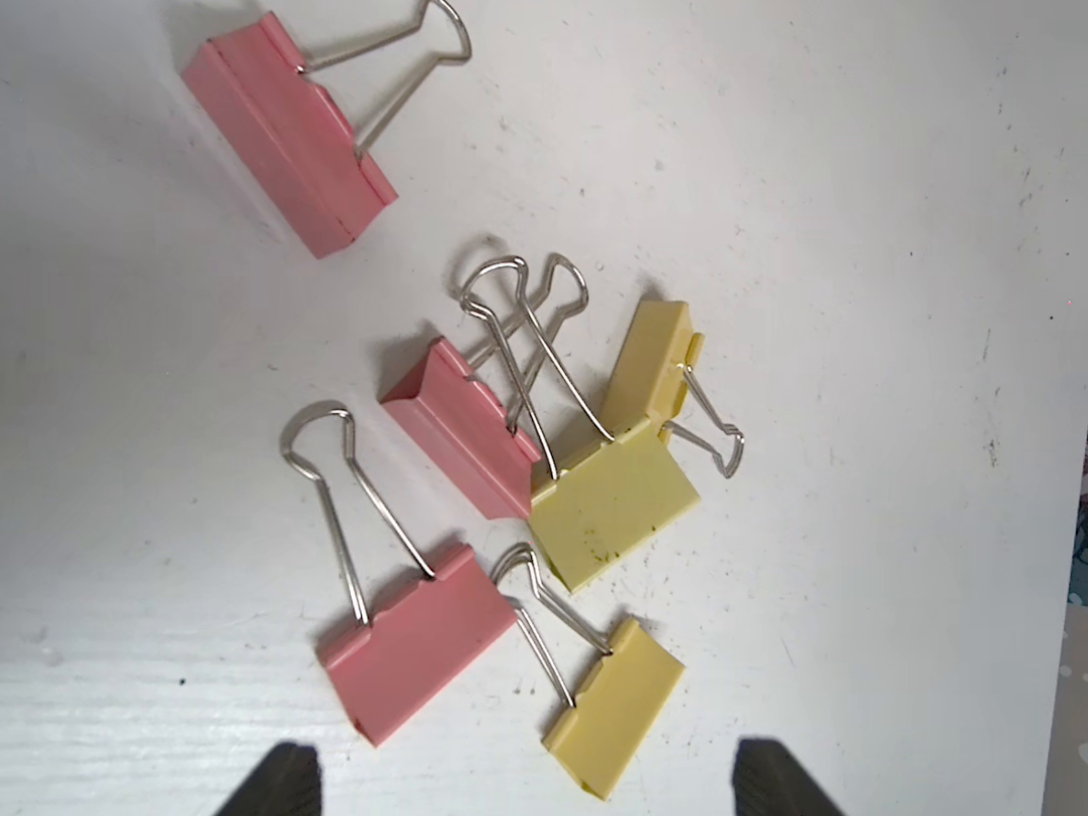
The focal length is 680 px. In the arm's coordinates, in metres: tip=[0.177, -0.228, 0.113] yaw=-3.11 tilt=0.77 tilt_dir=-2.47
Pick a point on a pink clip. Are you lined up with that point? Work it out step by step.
Pink clip: at (443, 407)
Where the gripper would land if lowered straight down: (285, 576)
Error right in the picture ≈ 0.038 m
Error up in the picture ≈ 0.042 m
Picture right, in the arm's axes = (cos(yaw), sin(yaw)) = (cos(-3.11), sin(-3.11)) = (-1.000, -0.032)
Picture up, in the arm's axes = (-sin(yaw), cos(yaw)) = (0.032, -1.000)
Move = error right × picture right + error up × picture up = 0.038 × (-1.000, -0.032) + 0.042 × (0.032, -1.000) = (-0.037, -0.043) m
Target = tip + move = (0.177, -0.228) + (-0.037, -0.043) = (0.140, -0.271) m
Length of the move = √((-0.037)² + (-0.043)²) = 0.057 m
Lined up (within 0.02 m)? 0.057 ≥ 0.02, so no
